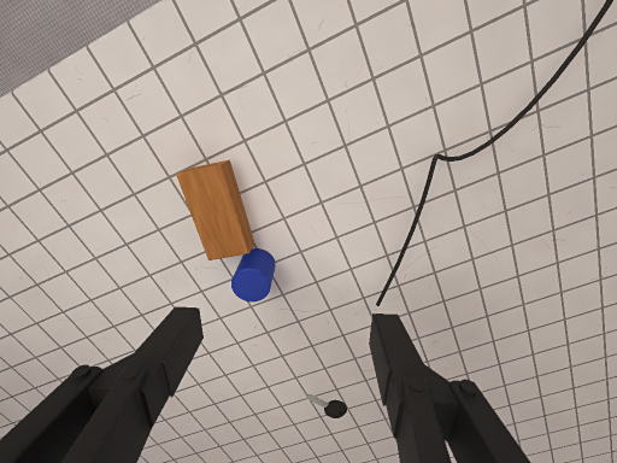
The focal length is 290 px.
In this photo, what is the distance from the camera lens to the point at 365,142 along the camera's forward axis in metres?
0.21

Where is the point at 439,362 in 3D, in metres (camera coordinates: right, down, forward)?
(0.136, 0.136, 0.297)

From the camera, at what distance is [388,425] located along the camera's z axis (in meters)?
0.34

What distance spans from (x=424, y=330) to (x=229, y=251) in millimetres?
203

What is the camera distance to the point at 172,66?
0.641ft

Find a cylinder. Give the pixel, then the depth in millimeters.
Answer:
(253,275), 216 millimeters

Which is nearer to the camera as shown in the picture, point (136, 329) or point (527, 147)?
point (527, 147)

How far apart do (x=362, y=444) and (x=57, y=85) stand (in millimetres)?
460

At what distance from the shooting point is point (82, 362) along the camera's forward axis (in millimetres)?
300

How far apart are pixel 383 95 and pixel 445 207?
0.332 ft

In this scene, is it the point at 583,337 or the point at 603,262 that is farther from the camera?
the point at 583,337

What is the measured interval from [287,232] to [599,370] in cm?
36.0

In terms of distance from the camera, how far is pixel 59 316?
277mm

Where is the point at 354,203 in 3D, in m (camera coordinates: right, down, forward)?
(0.038, -0.023, 0.232)

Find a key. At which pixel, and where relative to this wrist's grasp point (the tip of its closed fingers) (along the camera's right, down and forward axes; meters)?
(330,406), offset (0.035, 0.155, 0.198)

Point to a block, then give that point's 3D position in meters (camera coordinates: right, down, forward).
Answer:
[217,209], at (-0.067, -0.016, 0.209)

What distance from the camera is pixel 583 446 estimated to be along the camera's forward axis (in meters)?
0.35

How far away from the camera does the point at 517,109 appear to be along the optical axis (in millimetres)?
204

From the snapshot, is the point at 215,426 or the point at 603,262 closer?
the point at 603,262

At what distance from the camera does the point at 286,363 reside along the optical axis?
299 mm
